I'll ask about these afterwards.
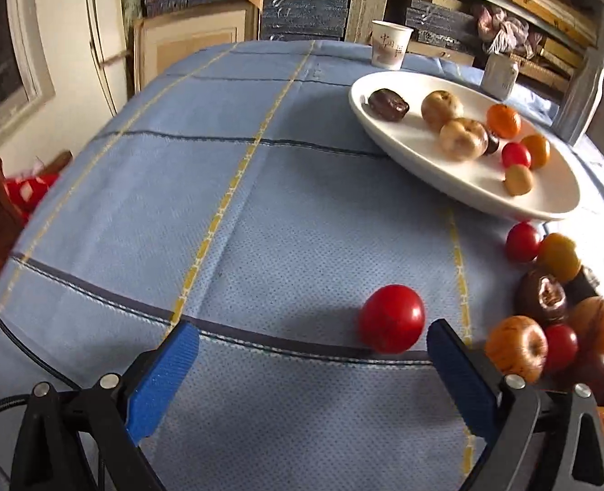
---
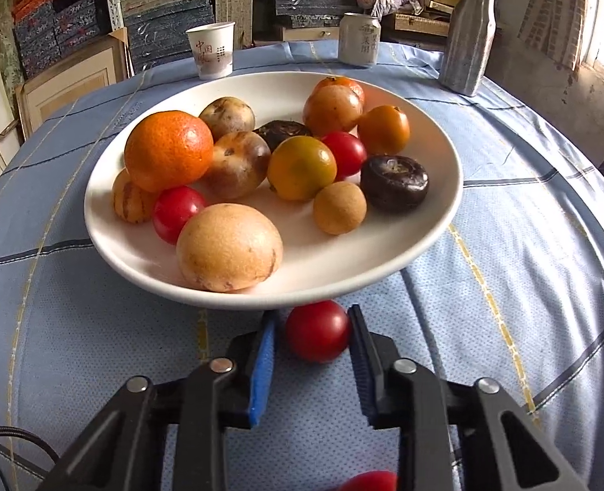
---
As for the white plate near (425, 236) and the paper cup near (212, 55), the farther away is the paper cup.
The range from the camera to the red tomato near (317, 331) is 10.3 cm.
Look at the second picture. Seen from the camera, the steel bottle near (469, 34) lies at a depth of 26.5 cm.
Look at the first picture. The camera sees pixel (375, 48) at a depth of 38.1 cm.
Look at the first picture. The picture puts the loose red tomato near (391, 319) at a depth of 10.9 cm.
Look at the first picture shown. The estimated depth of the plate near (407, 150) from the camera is 16.4 cm.
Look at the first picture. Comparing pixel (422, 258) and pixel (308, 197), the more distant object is pixel (308, 197).
